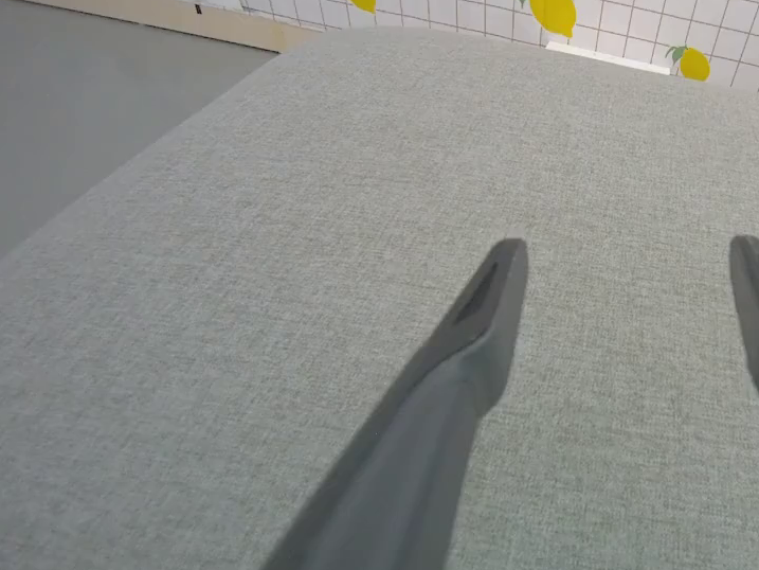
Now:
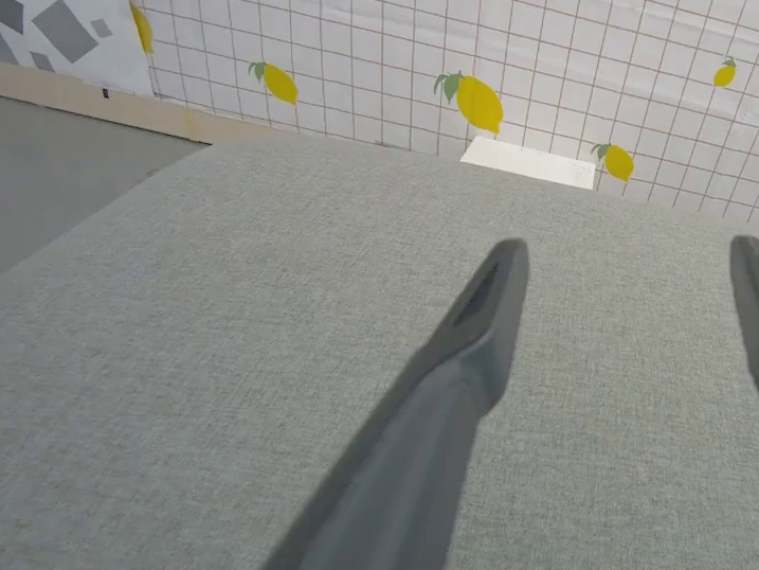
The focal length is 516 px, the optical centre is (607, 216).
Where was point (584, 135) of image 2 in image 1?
[659, 37]
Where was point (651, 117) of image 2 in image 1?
[730, 15]
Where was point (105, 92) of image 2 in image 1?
[198, 8]
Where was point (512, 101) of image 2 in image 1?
[586, 2]
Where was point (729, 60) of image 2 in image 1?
out of view
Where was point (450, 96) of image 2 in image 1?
out of view
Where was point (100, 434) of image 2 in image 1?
[267, 265]
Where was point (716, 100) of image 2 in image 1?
out of view
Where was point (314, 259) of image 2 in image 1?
[430, 128]
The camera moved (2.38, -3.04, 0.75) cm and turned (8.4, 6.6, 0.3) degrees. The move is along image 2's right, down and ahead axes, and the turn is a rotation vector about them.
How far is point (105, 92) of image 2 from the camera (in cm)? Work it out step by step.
In image 1: (198, 8)
Lens distortion: too large to triangulate
Depth ≈ 88.1 cm
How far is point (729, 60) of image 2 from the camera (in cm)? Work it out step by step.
In image 1: out of view, so can't triangulate
Depth ≈ 82.1 cm
